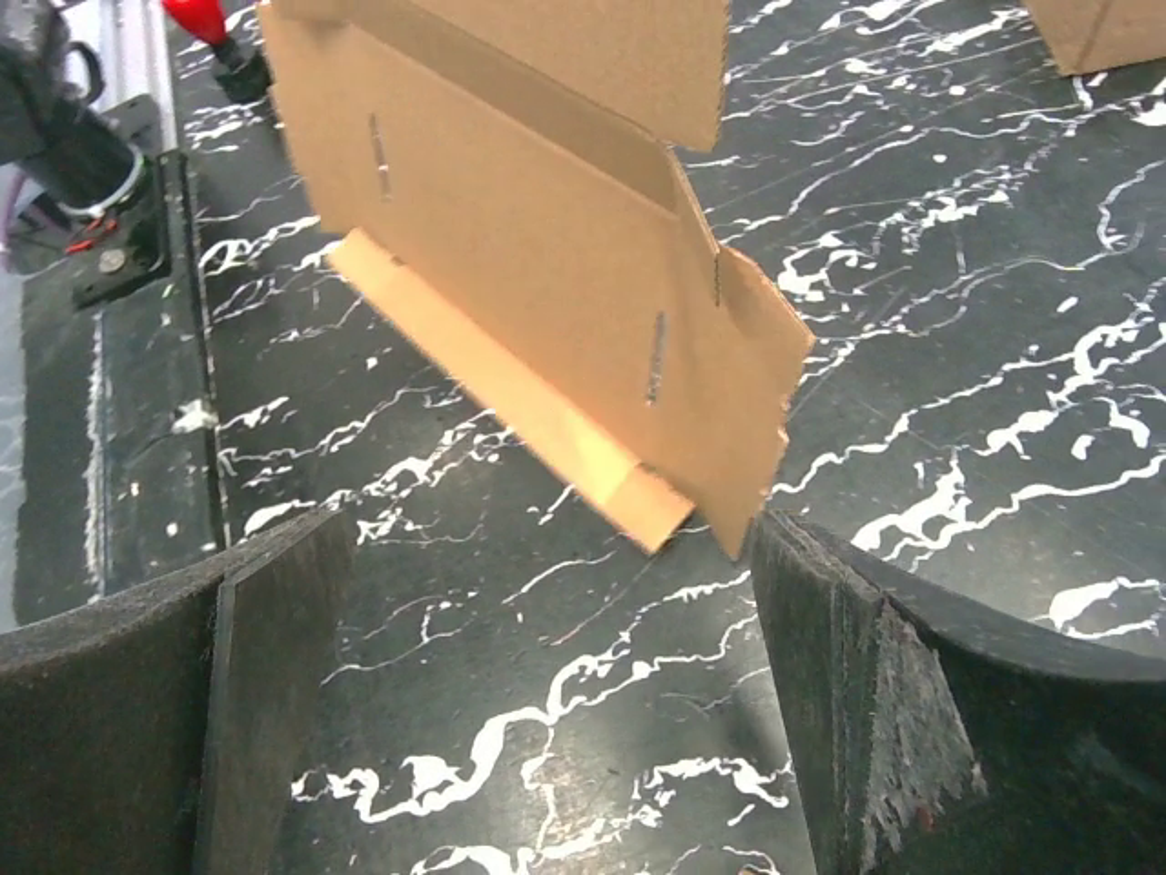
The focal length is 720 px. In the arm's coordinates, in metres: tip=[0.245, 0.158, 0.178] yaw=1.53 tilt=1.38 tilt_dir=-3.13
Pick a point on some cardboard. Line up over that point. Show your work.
Cardboard: at (480, 141)
Where the gripper would land: (650, 671)
Error right in the picture ≈ -0.037 m
Error up in the picture ≈ 0.169 m
Picture right, in the arm's axes = (cos(yaw), sin(yaw)) = (cos(1.53), sin(1.53)) = (0.041, 0.999)
Picture up, in the arm's axes = (-sin(yaw), cos(yaw)) = (-0.999, 0.041)
Move = error right × picture right + error up × picture up = -0.037 × (0.041, 0.999) + 0.169 × (-0.999, 0.041) = (-0.170, -0.030) m
Goal = tip + move = (0.245, 0.158) + (-0.170, -0.030) = (0.075, 0.128) m
Length of the move = √((-0.170)² + (-0.030)²) = 0.173 m
Lined up to begin with (within 0.02 m)? 0.173 ≥ 0.02, so no
